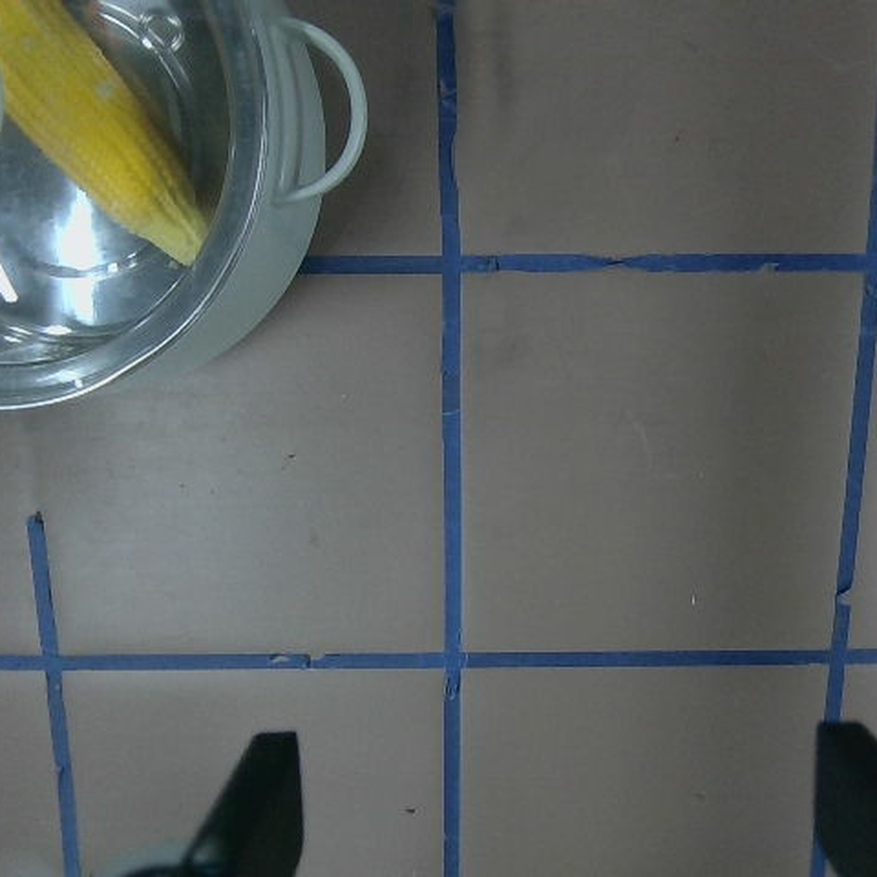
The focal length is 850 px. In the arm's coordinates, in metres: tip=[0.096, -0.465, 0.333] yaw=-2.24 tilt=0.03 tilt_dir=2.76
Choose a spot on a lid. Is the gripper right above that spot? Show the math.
Lid: at (73, 211)
Spot straight below the gripper: (506, 456)
Gap right in the picture ≈ -0.215 m
Gap up in the picture ≈ 0.138 m
Picture right, in the arm's axes = (cos(yaw), sin(yaw)) = (cos(-2.24), sin(-2.24)) = (-0.620, -0.784)
Picture up, in the arm's axes = (-sin(yaw), cos(yaw)) = (0.784, -0.620)
Move = gap right * picture right + gap up * picture up = -0.215 * (-0.620, -0.784) + 0.138 * (0.784, -0.620) = (0.241, 0.083) m
New position = tip + move = (0.096, -0.465) + (0.241, 0.083) = (0.337, -0.382) m
Distance to move = sqrt(0.241^2 + 0.083^2) = 0.255 m
Lined up (within 0.02 m)? 0.255 >= 0.02, so no
